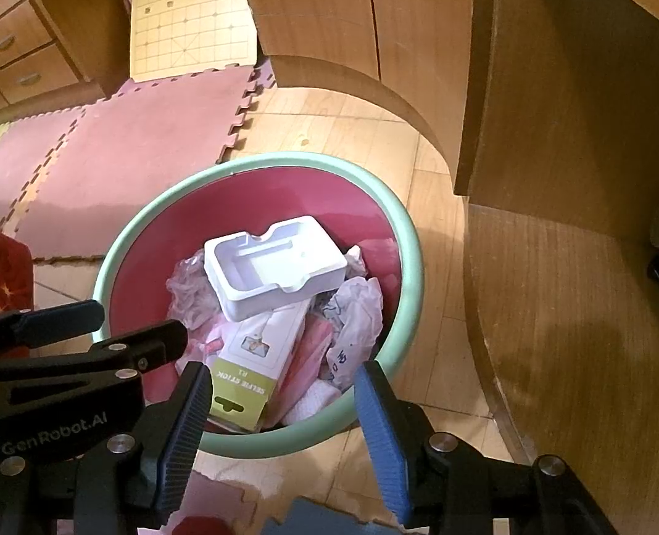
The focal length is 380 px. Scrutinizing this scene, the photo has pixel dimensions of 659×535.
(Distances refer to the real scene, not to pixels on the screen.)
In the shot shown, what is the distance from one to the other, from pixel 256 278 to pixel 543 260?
314 mm

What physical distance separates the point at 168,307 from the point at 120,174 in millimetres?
553

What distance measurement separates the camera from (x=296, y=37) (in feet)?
1.953

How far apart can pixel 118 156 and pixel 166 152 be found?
155mm

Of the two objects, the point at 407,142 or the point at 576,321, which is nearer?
the point at 576,321

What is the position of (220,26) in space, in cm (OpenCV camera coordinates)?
(-26.8, -63.6, 82.5)

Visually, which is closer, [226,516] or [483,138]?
[483,138]

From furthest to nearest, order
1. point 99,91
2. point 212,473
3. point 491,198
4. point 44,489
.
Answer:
point 99,91, point 212,473, point 491,198, point 44,489

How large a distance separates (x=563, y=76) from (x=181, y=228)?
1.163ft

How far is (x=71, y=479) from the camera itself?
0.060 metres

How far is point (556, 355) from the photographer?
1.097 ft

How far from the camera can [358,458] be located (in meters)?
0.422

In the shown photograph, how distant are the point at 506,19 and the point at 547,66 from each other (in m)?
0.047

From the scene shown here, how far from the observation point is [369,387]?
0.111m

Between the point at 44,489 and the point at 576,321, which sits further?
the point at 576,321

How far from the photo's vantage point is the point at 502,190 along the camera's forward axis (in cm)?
34.6

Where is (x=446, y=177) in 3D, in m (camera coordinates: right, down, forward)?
(0.202, -0.152, 0.619)

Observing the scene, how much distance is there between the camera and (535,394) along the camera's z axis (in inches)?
12.61

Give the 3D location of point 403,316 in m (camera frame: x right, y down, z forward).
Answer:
(0.053, 0.034, 0.263)

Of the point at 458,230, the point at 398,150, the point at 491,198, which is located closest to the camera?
the point at 491,198

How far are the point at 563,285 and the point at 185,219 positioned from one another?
402 millimetres

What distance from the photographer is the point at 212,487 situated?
41.4cm

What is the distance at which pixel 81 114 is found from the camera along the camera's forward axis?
3.098 ft
